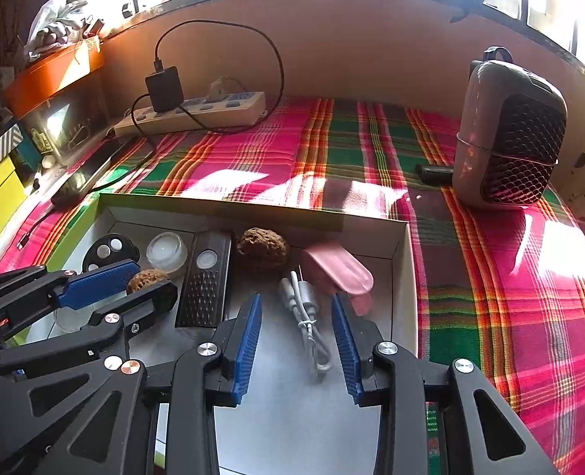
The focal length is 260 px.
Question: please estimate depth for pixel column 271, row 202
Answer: about 8.1 inches

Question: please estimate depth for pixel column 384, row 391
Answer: about 2.5 inches

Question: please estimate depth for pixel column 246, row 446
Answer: about 3.7 inches

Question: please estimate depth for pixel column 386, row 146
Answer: about 10.5 inches

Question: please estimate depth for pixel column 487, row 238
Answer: about 6.7 inches

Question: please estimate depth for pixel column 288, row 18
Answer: about 11.4 inches

